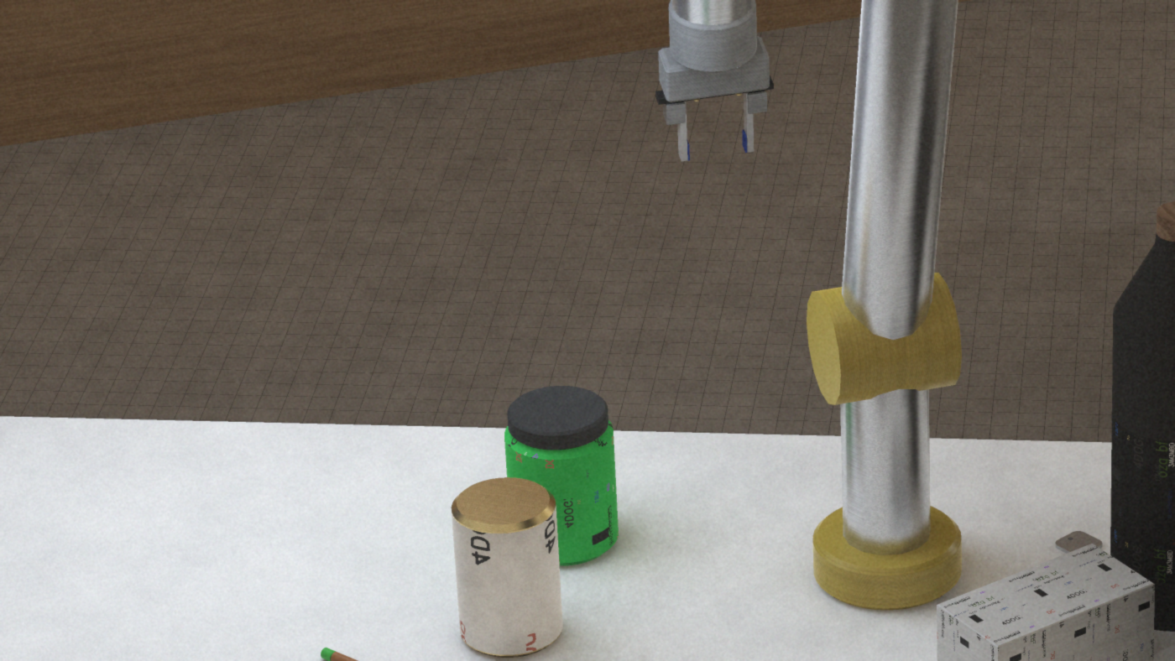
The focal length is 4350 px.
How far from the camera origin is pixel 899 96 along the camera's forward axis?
2898mm

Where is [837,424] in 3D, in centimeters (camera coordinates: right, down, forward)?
(26.4, 9.9, 460.8)

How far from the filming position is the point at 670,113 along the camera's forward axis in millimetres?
3446

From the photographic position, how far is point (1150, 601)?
3.02 metres

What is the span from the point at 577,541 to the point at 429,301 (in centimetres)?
172.9

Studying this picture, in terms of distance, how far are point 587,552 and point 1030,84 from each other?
225.3 cm

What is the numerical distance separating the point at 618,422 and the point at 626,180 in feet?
1.92

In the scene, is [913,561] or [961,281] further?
[961,281]

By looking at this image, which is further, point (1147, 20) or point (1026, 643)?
point (1147, 20)

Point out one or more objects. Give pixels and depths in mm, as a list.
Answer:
- jar [568,464]: 3158 mm

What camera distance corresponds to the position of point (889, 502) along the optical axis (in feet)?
10.20

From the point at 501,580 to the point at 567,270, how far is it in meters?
1.91

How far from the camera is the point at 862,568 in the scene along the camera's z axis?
3.12 metres

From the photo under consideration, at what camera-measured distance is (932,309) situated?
3049 mm

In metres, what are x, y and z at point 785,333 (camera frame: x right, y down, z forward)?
(0.218, 0.003, 4.792)

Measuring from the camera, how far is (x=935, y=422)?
4.60m

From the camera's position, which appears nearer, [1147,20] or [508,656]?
[508,656]

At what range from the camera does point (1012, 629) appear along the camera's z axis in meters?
2.97
